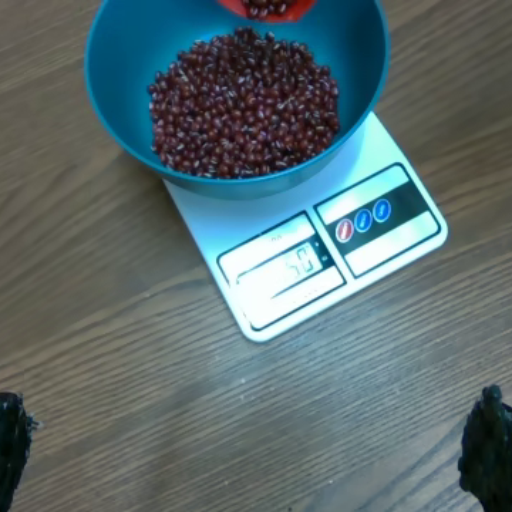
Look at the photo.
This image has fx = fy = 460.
**Question:** fingers to the scale at pixel 394,235 how far
I need it in centimetres. No need to be exact. Number only.
**Answer:** 23

**Question:** which way to nudge the arm for the bowl at pixel 125,100, left or right
**Answer:** left

**Question:** Could you estimate how far the bowl at pixel 125,100 is from the camera in centimetres? No need to be exact. Number only.
**Answer:** 29

